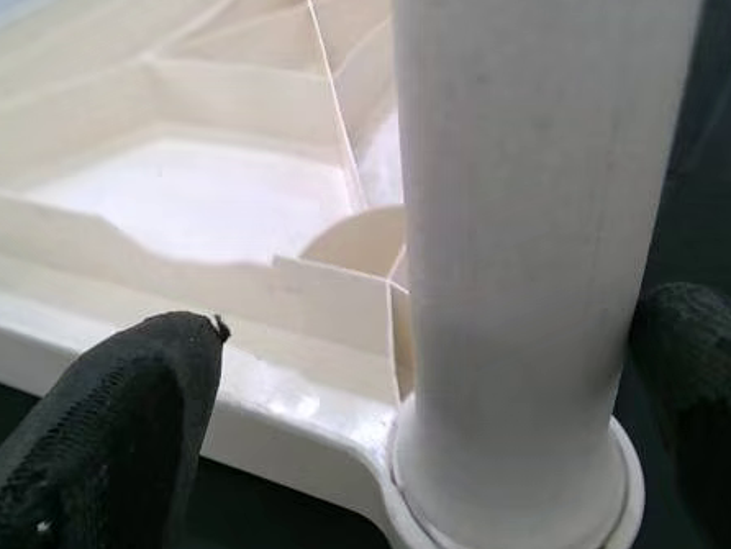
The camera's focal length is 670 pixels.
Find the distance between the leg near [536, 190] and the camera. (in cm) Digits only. 7.2
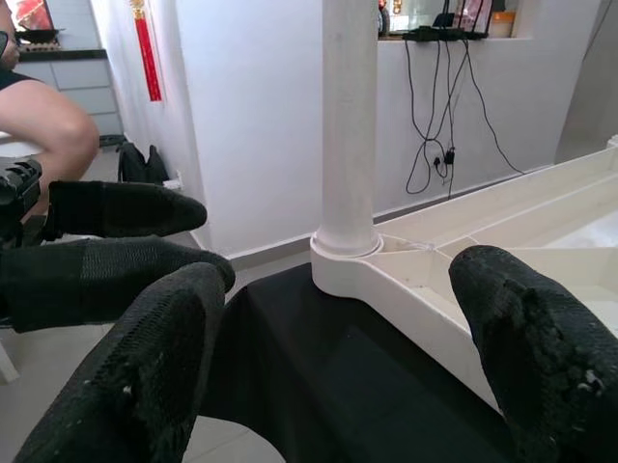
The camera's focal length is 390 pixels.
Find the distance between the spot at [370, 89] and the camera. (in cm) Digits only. 23.9
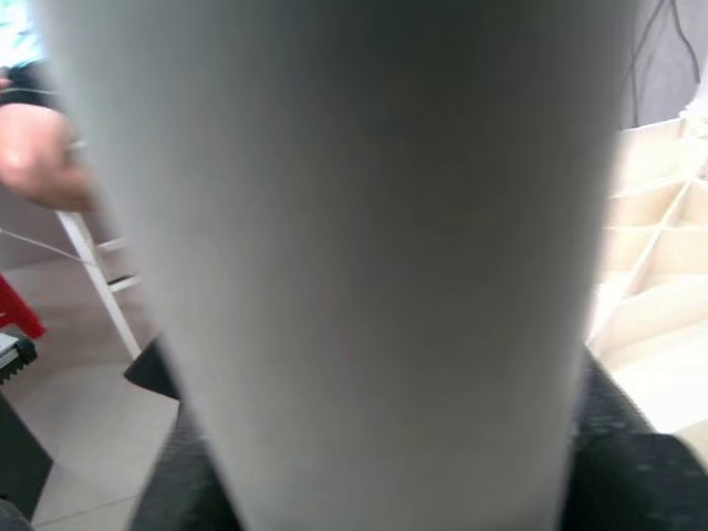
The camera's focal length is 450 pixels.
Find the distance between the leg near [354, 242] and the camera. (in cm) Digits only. 5.3
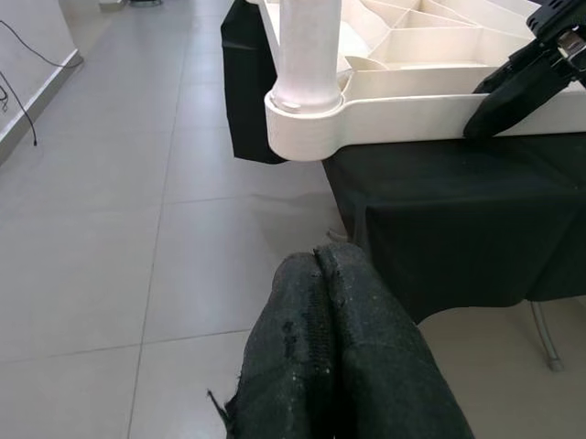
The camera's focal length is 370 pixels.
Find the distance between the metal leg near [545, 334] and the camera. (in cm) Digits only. 85.9
